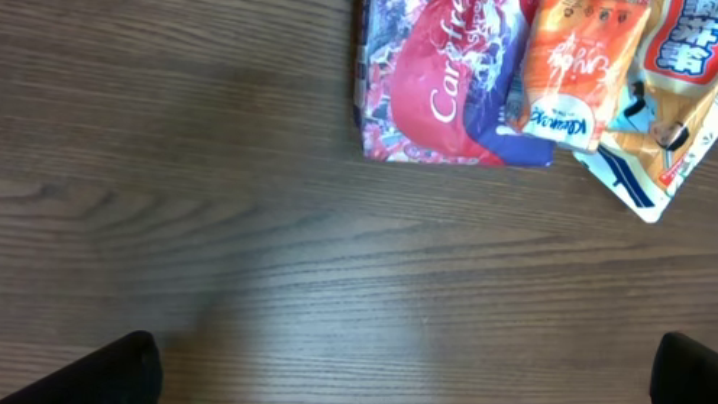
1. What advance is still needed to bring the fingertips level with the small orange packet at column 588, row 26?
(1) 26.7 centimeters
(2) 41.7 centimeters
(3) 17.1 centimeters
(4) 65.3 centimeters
(3)
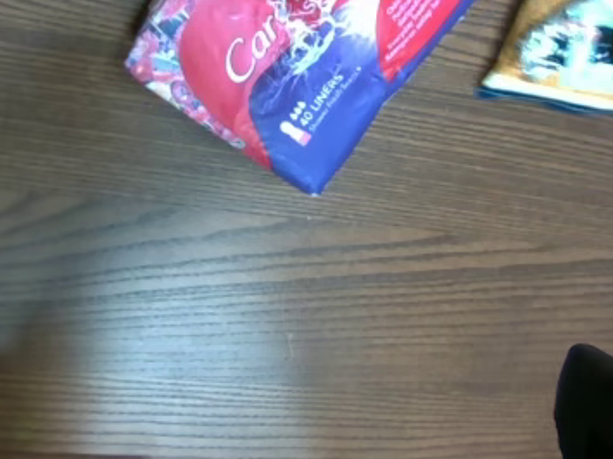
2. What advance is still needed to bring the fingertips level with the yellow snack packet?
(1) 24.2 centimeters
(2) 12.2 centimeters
(1)
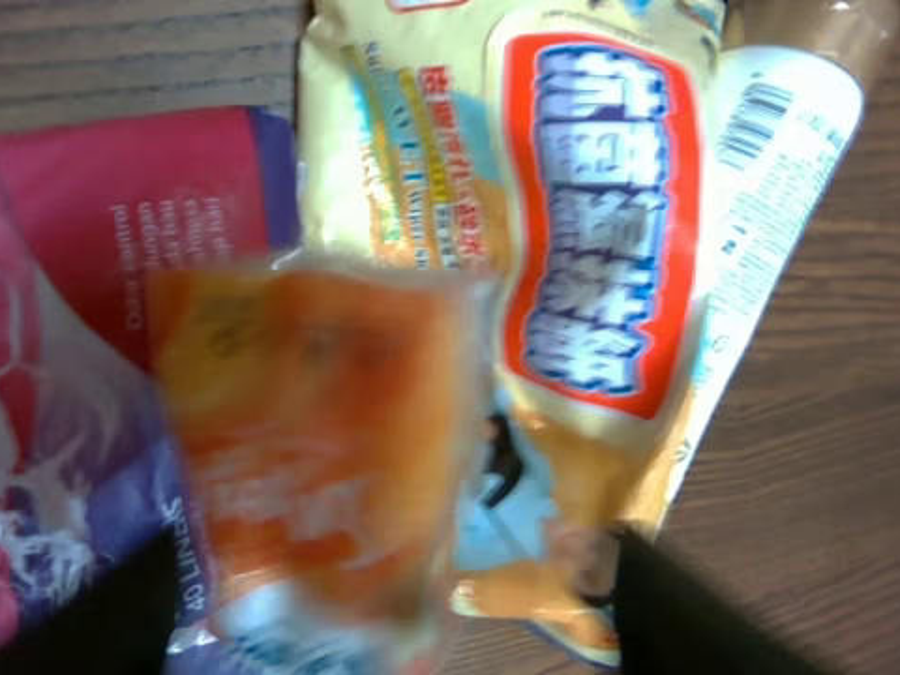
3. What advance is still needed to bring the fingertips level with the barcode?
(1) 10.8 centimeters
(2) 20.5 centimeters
(1)
